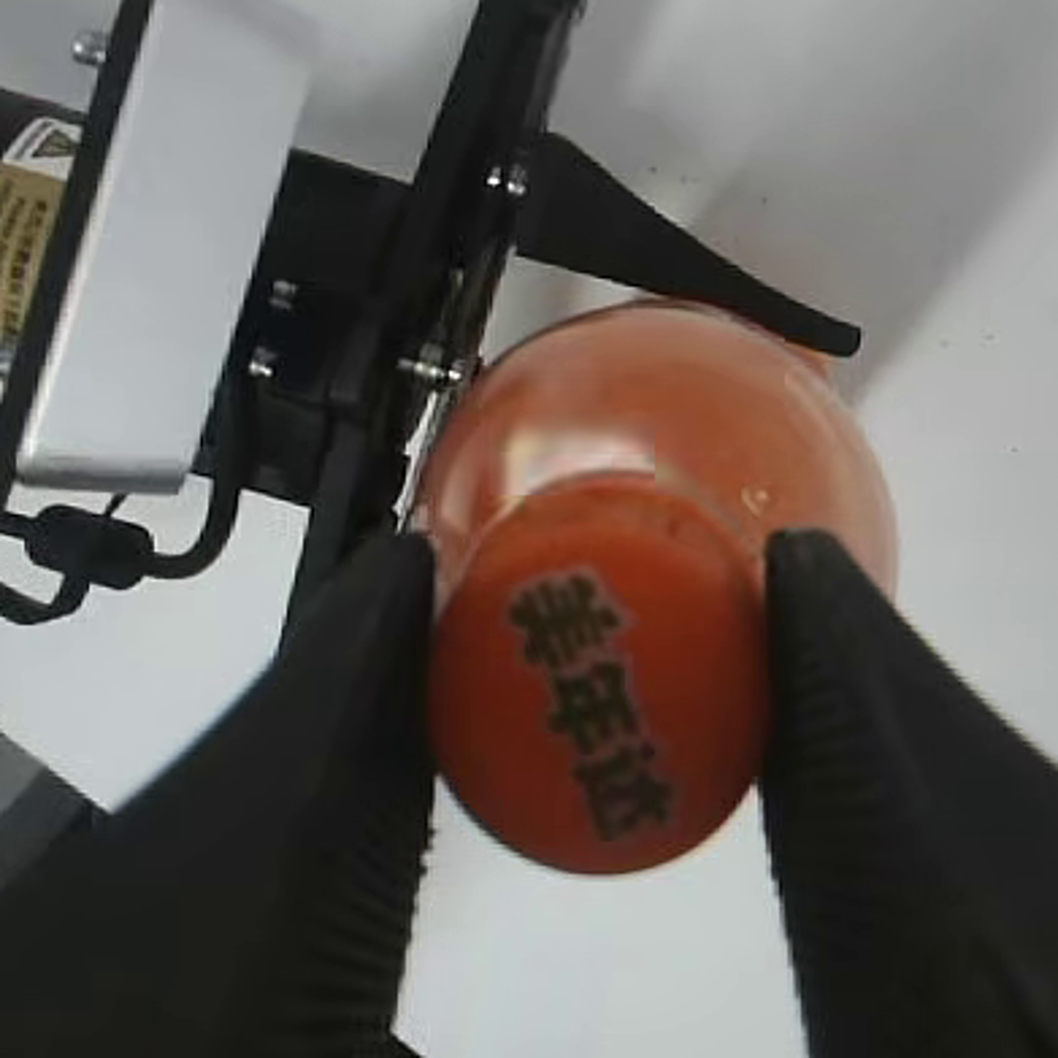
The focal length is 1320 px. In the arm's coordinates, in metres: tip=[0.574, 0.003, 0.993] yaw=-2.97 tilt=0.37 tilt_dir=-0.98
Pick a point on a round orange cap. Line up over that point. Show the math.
Round orange cap: pixel (599, 707)
Spot straight below the gripper: (605, 636)
Gap right in the picture ≈ 0.002 m
Gap up in the picture ≈ -0.001 m
Picture right, in the arm's axes = (cos(yaw), sin(yaw)) = (cos(-2.97), sin(-2.97)) = (-0.985, -0.171)
Picture up, in the arm's axes = (-sin(yaw), cos(yaw)) = (0.171, -0.985)
Move = gap right × picture right + gap up × picture up = 0.002 × (-0.985, -0.171) + (-0.001) × (0.171, -0.985) = (-0.002, 0.001) m
Goal = tip + move = (0.574, 0.003) + (-0.002, 0.001) = (0.572, 0.004) m
Length of the move = √((-0.002)² + 0.001²) = 0.002 m
Lined up already (within 0.02 m)? 0.002 < 0.02, so yes
